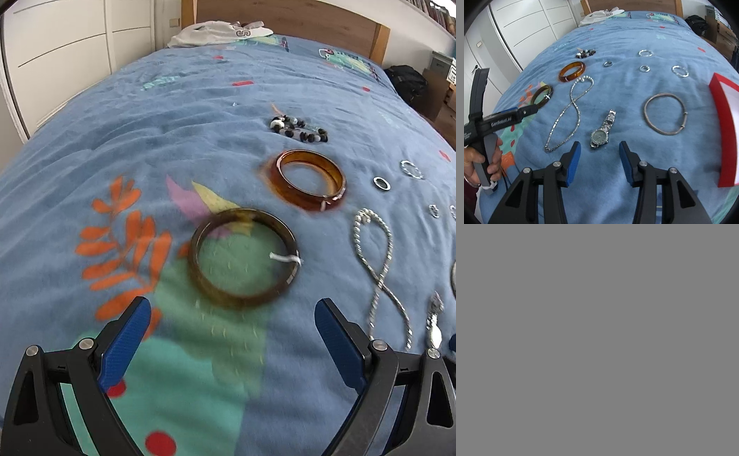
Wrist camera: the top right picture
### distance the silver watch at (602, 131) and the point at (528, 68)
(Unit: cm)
60.9 centimeters

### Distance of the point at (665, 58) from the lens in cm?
19.4 centimeters

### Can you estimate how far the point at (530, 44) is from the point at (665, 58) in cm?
130.0 centimeters

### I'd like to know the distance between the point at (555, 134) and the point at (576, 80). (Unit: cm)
12.2 centimeters

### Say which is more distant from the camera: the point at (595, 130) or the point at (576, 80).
the point at (576, 80)

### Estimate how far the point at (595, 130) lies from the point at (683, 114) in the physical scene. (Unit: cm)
13.3 centimeters

